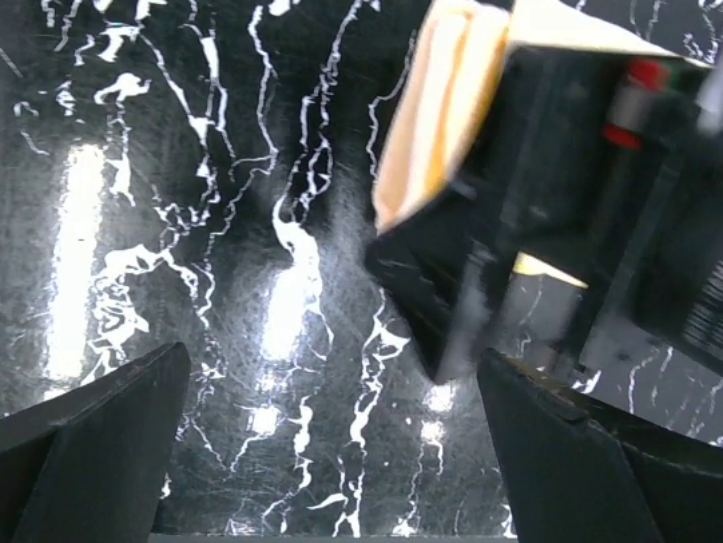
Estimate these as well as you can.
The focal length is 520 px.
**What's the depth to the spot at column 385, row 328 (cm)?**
29.1 cm, roughly.

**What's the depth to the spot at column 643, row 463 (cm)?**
7.2 cm, roughly.

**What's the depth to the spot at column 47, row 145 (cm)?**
22.2 cm, roughly.

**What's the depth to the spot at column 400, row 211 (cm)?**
26.1 cm, roughly.

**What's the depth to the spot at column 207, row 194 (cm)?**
24.7 cm, roughly.

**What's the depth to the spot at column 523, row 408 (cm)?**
11.6 cm, roughly.

